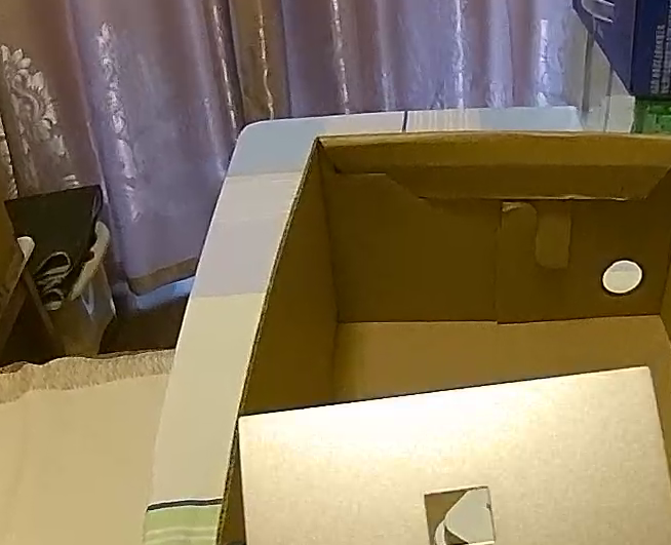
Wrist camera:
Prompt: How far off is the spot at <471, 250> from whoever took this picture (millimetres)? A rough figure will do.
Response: 444

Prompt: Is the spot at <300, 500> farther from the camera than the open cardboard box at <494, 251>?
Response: no

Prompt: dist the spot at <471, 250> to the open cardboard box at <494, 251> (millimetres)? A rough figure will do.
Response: 13

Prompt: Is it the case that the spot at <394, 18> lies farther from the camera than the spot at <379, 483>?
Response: yes

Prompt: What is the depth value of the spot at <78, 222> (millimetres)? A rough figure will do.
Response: 1567

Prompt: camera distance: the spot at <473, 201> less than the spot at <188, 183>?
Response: yes

